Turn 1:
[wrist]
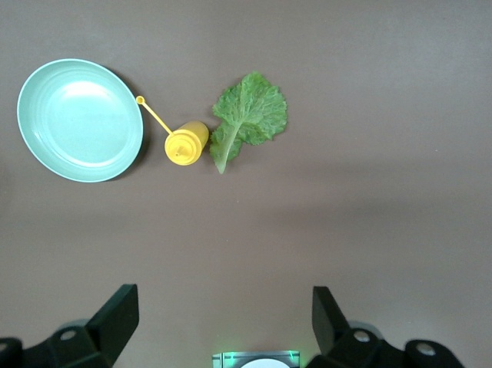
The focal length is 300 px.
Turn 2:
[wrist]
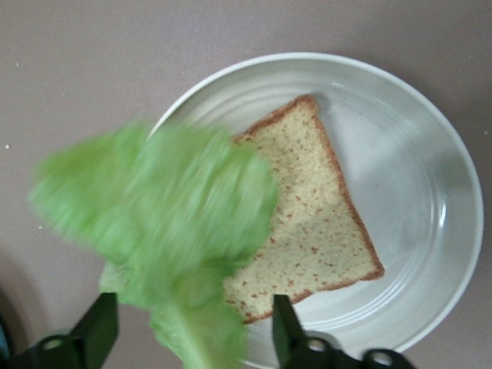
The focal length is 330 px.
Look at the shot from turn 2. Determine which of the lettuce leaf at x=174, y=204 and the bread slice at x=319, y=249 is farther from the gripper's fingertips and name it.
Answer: the bread slice
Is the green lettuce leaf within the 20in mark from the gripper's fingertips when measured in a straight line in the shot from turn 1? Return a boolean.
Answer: true
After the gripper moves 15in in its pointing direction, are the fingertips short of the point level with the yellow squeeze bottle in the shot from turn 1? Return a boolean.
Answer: false
